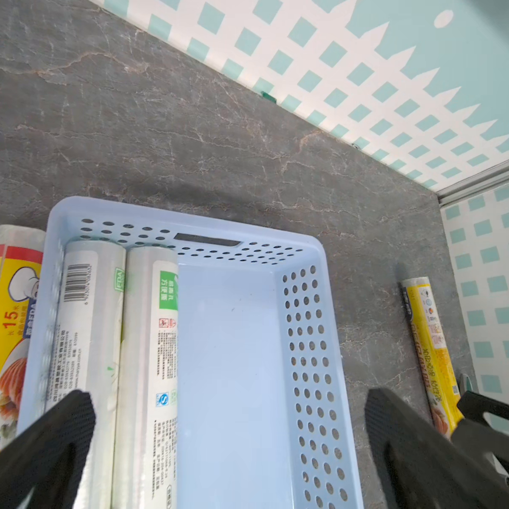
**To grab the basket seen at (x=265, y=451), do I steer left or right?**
Looks like right.

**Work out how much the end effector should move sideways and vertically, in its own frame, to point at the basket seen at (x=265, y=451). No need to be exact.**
It's 0.04 metres to the right and 0.22 metres down in the gripper's frame.

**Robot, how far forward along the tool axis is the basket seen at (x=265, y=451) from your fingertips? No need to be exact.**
I'd say 0.11 metres.

